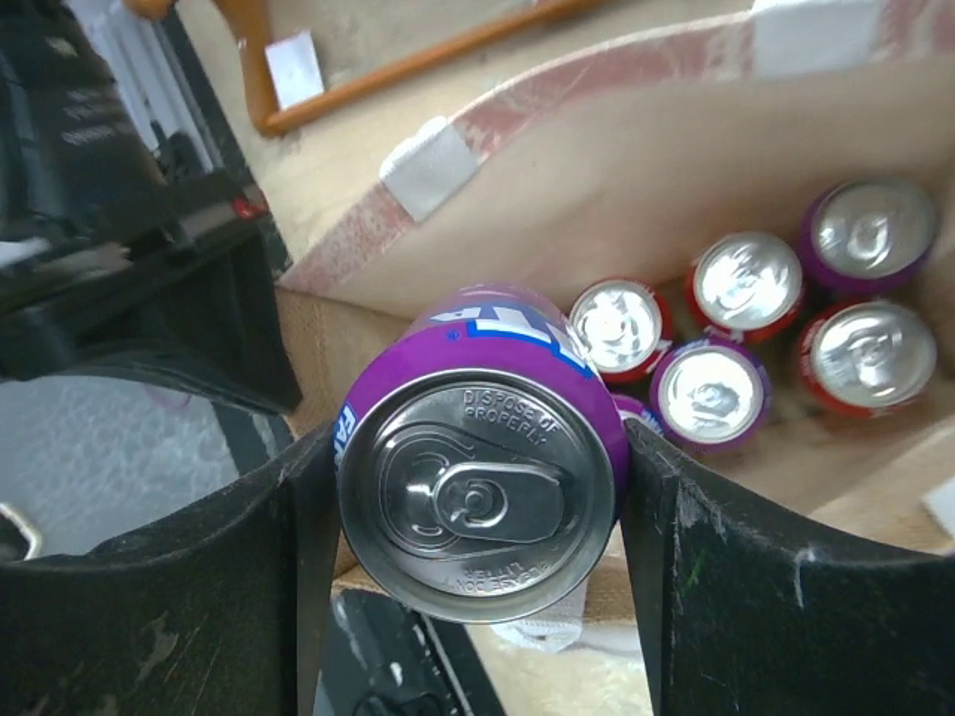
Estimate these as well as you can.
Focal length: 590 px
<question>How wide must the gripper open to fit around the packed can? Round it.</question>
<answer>The packed can: about 6cm.</answer>
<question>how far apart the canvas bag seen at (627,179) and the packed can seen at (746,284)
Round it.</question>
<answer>I'd say 9cm.</answer>
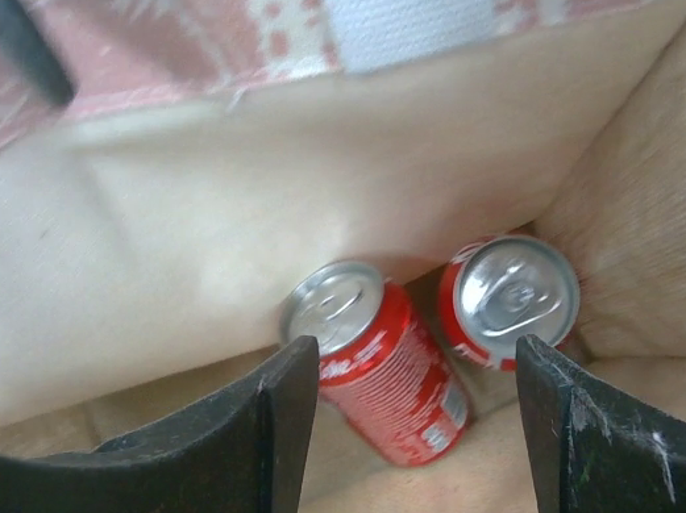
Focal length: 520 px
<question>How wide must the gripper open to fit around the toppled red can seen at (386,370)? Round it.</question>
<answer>The toppled red can seen at (386,370): about 6cm.</answer>
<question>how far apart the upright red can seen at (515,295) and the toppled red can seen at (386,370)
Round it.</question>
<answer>I'd say 6cm.</answer>
